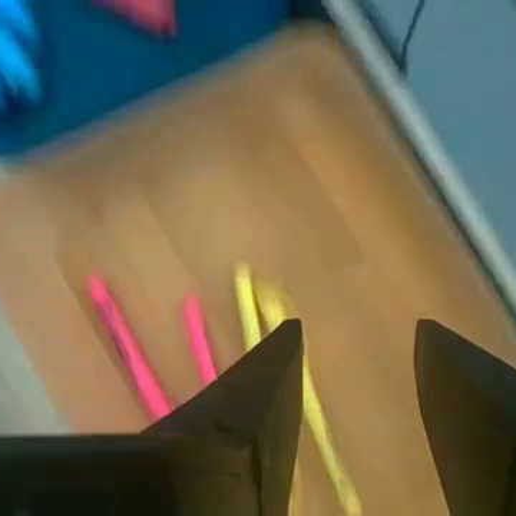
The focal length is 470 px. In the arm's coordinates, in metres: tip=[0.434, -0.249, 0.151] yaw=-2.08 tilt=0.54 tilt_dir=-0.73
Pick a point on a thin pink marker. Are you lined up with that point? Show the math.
Thin pink marker: pixel (151, 393)
Spot straight below the gripper: (298, 340)
Gap right in the image: about -0.078 m
Gap up in the image: about -0.027 m
Image right, in the arm's axes = (cos(yaw), sin(yaw)) = (cos(-2.08), sin(-2.08)) = (-0.487, -0.873)
Image up, in the arm's axes = (-sin(yaw), cos(yaw)) = (0.873, -0.487)
Move = gap right * image right + gap up * image up = -0.078 * (-0.487, -0.873) + (-0.027) * (0.873, -0.487) = (0.014, 0.081) m
Goal = tip + move = (0.434, -0.249) + (0.014, 0.081) = (0.448, -0.168) m
Length of the move = sqrt(0.014^2 + 0.081^2) = 0.082 m
Lined up (within 0.02 m)? 0.082 >= 0.02, so no
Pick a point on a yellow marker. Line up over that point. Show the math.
Yellow marker: pixel (271, 300)
Spot straight below the gripper: (298, 340)
Gap right in the image: about -0.015 m
Gap up in the image: about 0.023 m
Image right, in the arm's axes = (cos(yaw), sin(yaw)) = (cos(-2.08), sin(-2.08)) = (-0.487, -0.873)
Image up, in the arm's axes = (-sin(yaw), cos(yaw)) = (0.873, -0.487)
Move = gap right * image right + gap up * image up = -0.015 * (-0.487, -0.873) + 0.023 * (0.873, -0.487) = (0.027, 0.002) m
Goal = tip + move = (0.434, -0.249) + (0.027, 0.002) = (0.461, -0.247) m
Length of the move = sqrt(0.027^2 + 0.002^2) = 0.027 m
Lined up already (within 0.02 m)? 0.027 >= 0.02, so no
